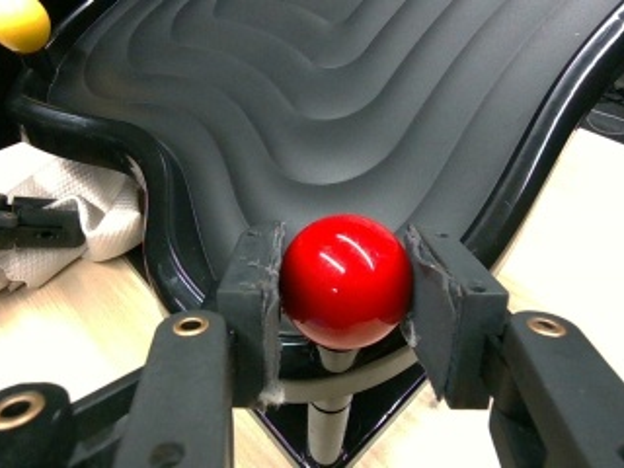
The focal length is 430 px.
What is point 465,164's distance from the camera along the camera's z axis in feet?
0.446

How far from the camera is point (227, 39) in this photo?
20.2 centimetres

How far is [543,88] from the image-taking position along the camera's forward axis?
138 mm

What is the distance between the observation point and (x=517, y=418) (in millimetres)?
66

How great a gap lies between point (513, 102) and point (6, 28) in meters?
0.247

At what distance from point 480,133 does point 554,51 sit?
0.038m

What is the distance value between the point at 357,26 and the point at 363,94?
0.037 meters

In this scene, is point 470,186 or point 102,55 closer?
point 470,186

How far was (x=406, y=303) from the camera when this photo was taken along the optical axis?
0.301ft

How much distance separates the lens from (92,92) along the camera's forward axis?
226 mm

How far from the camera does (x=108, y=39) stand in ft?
0.795

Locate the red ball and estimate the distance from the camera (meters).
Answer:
(344, 281), 0.085 meters

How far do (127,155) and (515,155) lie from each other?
15.1 centimetres

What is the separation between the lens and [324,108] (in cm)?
16.9

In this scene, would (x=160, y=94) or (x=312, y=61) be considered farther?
(x=160, y=94)

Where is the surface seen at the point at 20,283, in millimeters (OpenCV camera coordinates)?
(-183, 31, 263)

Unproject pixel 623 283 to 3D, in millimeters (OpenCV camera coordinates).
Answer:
(204, 33, 277)

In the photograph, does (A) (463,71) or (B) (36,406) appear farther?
(A) (463,71)
